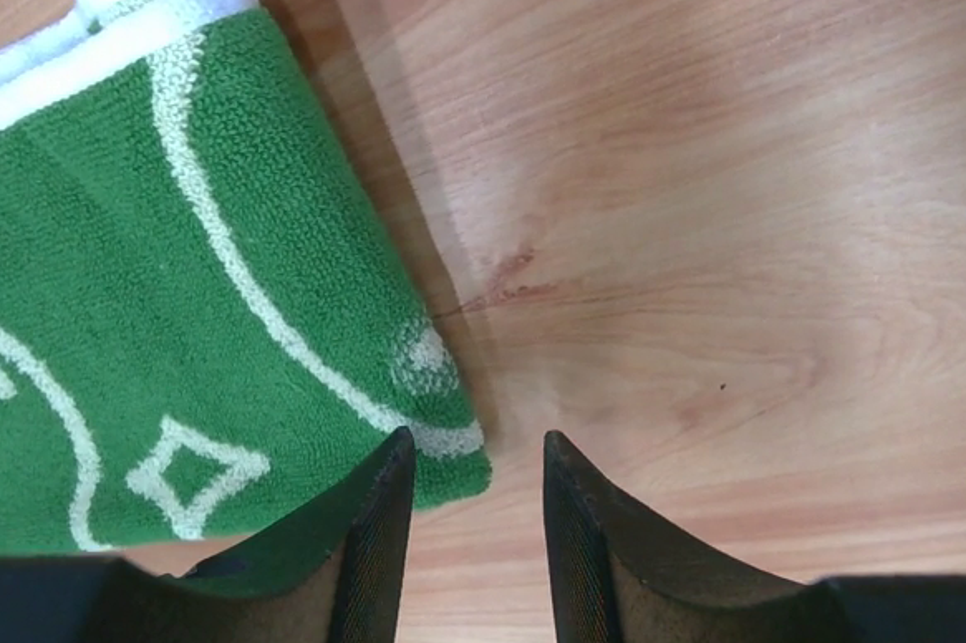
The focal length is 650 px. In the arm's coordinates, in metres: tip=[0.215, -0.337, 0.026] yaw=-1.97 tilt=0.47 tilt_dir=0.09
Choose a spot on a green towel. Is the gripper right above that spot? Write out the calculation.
Green towel: pixel (189, 330)
Spot straight below the gripper: (481, 442)
Offset right in the picture ≈ -0.068 m
Offset up in the picture ≈ 0.025 m
Picture right, in the arm's axes = (cos(yaw), sin(yaw)) = (cos(-1.97), sin(-1.97)) = (-0.389, -0.921)
Picture up, in the arm's axes = (-sin(yaw), cos(yaw)) = (0.921, -0.389)
Move = offset right × picture right + offset up × picture up = -0.068 × (-0.389, -0.921) + 0.025 × (0.921, -0.389) = (0.049, 0.053) m
New position = tip + move = (0.215, -0.337) + (0.049, 0.053) = (0.264, -0.284) m
Length of the move = √(0.049² + 0.053²) = 0.072 m
Lined up (within 0.02 m)? 0.072 ≥ 0.02, so no
